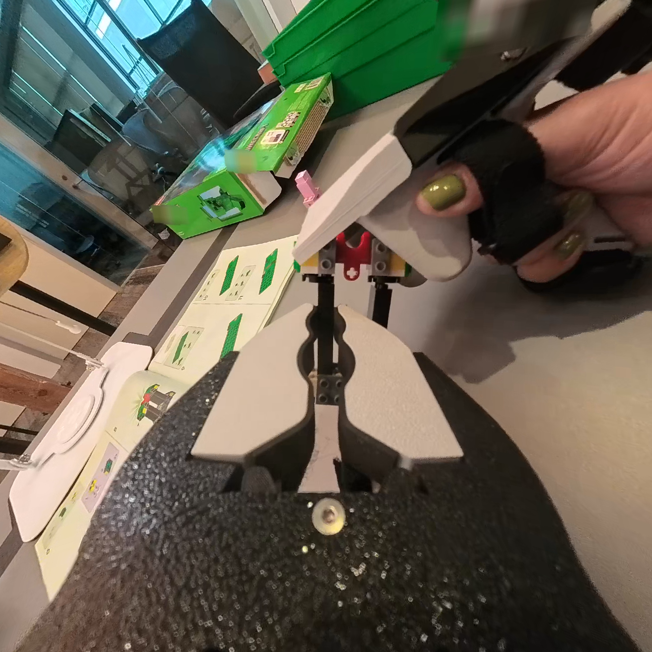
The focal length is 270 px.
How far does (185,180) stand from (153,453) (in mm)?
545

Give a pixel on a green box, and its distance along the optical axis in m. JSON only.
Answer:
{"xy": [225, 187], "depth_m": 0.393}

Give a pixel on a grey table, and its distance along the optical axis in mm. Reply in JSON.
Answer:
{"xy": [529, 405], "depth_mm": 132}

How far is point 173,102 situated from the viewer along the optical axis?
3.003 m

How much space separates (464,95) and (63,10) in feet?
21.294

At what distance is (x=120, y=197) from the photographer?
2826mm

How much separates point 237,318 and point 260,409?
0.798ft

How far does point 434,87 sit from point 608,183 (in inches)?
2.97

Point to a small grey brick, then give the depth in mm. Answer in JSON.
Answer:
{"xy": [329, 388], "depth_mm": 135}

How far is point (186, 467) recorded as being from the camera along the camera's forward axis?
6.1 cm

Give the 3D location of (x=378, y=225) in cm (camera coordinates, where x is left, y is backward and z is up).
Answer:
(-2.0, -10.5, 3.9)

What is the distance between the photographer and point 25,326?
266.3 centimetres

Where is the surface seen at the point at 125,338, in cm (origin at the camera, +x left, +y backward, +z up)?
(33.1, -45.2, -2.0)

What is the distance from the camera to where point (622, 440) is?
11.0cm

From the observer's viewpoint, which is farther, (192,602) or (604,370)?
(604,370)

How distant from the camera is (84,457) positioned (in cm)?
30.9

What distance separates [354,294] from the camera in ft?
0.762

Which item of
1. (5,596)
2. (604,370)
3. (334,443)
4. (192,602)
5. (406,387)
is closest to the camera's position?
(192,602)

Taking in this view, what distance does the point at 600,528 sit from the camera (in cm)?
10.2

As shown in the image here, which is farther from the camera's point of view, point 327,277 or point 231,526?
point 327,277
